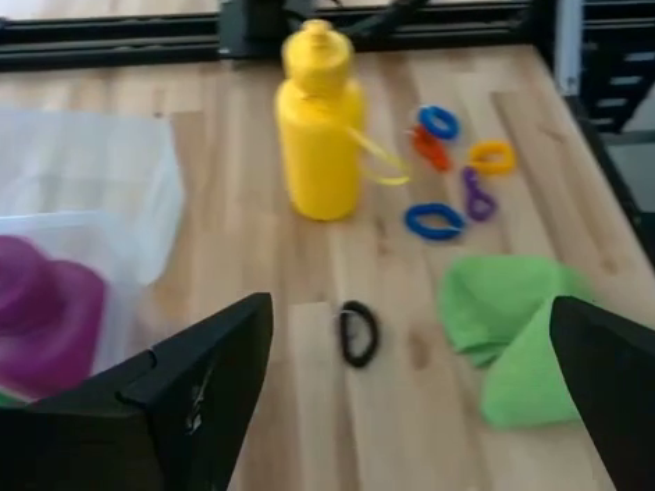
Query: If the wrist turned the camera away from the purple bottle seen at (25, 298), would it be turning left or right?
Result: Right
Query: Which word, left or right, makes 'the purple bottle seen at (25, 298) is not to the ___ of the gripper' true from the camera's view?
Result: Right
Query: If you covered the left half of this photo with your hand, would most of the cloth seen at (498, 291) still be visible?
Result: Yes
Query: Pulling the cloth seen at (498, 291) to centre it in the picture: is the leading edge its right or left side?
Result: Left
